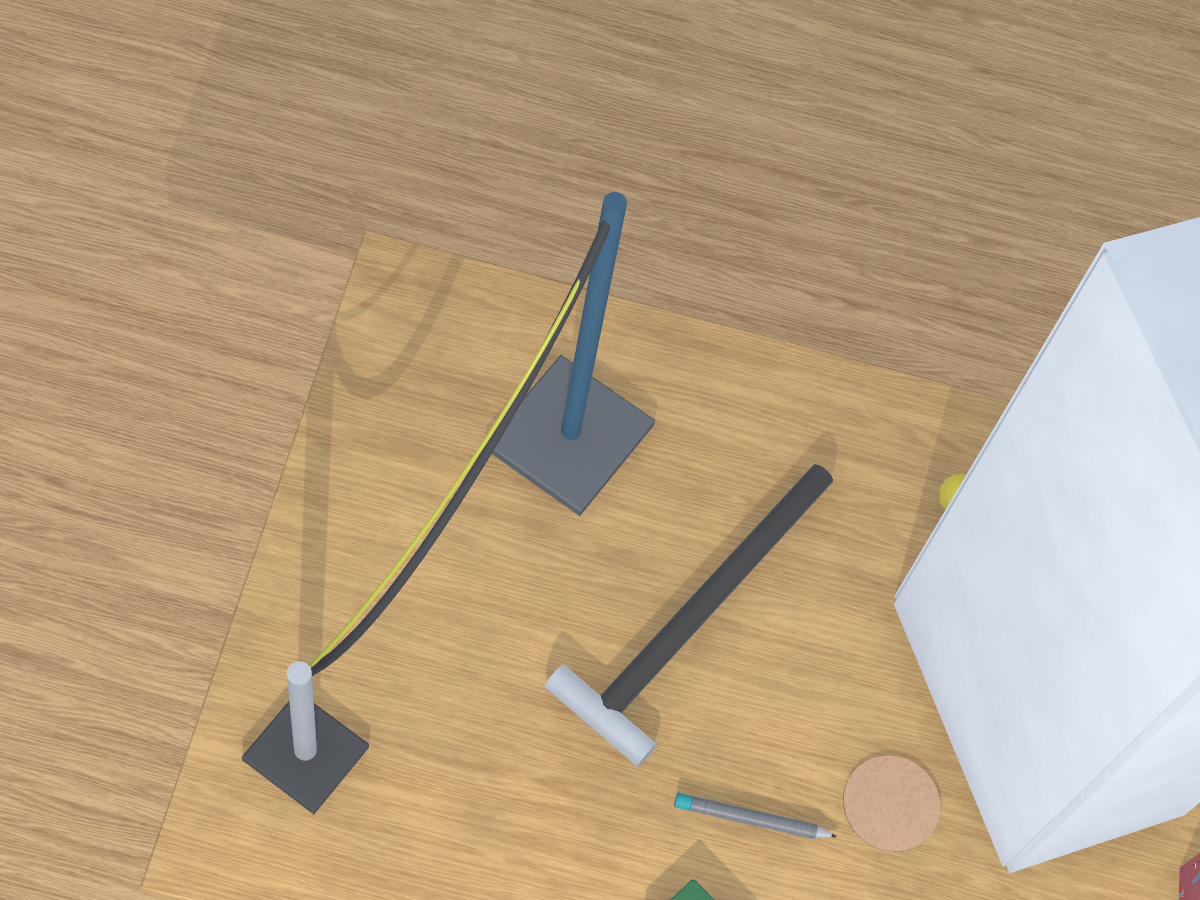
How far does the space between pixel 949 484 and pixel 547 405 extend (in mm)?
386

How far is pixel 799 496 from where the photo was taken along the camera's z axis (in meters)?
2.111

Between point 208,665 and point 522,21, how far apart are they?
3.601ft

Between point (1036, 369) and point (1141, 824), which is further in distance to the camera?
point (1141, 824)

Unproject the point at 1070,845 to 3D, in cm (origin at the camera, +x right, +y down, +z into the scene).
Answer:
(41.2, 34.6, 197.7)

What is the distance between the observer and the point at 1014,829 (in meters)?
1.954

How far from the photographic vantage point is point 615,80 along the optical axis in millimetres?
3341

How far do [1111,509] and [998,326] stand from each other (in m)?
1.659

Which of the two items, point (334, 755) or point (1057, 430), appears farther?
point (334, 755)

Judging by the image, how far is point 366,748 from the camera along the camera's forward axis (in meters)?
1.988

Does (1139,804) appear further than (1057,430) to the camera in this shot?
Yes

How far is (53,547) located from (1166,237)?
1.830 metres

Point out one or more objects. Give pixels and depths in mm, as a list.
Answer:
- coaster (891, 803): 2017 mm
- marker (750, 817): 1991 mm

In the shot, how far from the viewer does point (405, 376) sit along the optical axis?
2.153 meters

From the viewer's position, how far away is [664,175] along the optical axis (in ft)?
10.764

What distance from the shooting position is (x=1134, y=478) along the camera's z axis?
1.549 meters

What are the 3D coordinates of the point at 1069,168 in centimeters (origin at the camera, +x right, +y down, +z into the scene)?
(69.7, -41.8, 335.2)

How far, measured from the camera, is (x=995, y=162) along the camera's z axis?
10.972 ft
